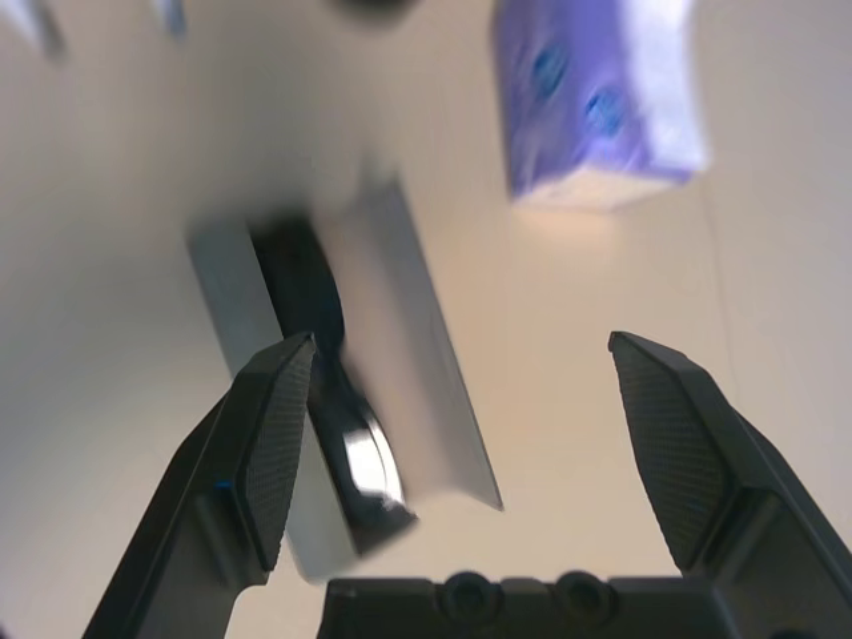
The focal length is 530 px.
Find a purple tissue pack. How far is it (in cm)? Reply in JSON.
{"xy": [605, 132], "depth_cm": 24.3}
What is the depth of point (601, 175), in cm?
25.5
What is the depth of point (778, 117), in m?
0.43
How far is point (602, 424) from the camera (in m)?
0.32
